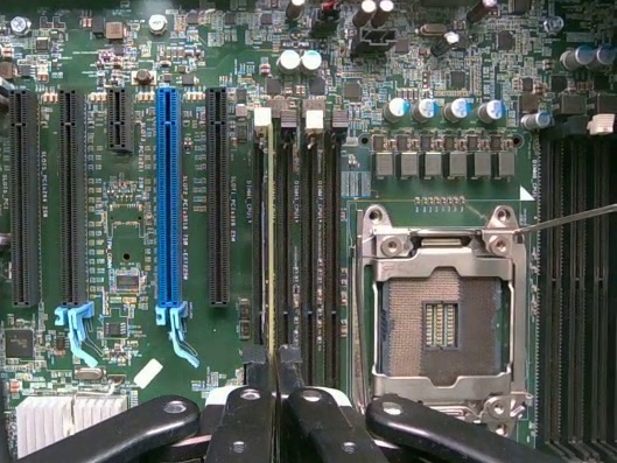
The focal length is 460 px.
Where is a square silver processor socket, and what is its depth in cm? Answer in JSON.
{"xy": [442, 310], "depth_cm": 19.7}
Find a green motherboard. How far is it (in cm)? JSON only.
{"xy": [133, 247], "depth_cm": 19.9}
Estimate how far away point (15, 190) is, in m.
0.193
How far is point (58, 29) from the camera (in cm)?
19.7
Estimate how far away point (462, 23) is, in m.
0.198
